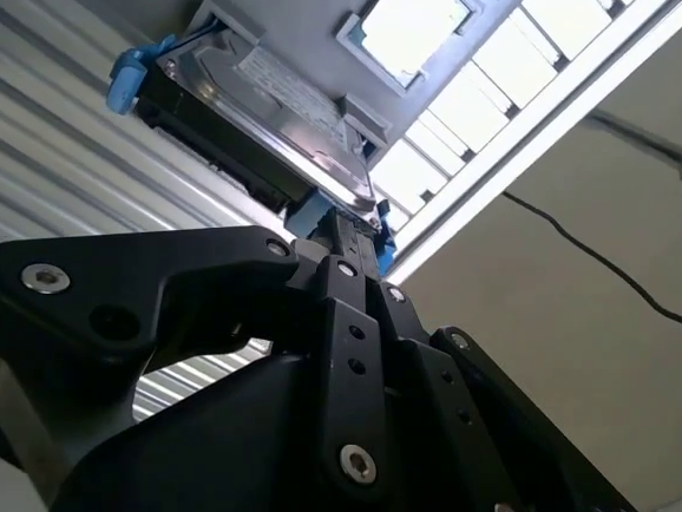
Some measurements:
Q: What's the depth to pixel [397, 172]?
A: approximately 33.5cm
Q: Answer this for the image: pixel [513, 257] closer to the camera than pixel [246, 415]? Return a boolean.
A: false
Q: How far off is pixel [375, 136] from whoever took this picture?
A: approximately 27.6cm
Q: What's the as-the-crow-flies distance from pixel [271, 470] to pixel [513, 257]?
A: approximately 76.6cm
